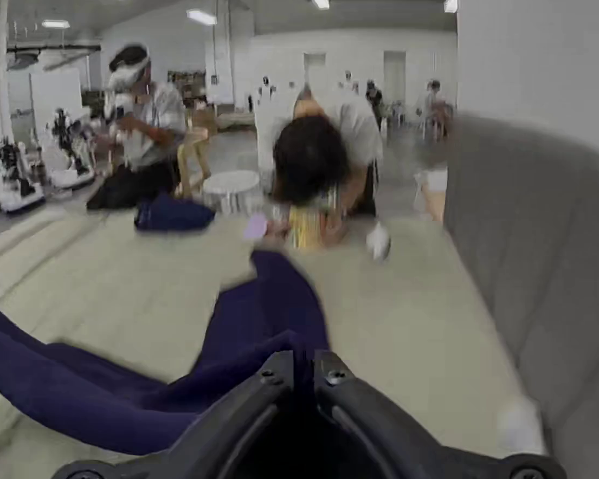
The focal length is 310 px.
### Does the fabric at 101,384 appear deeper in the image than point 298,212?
Nope

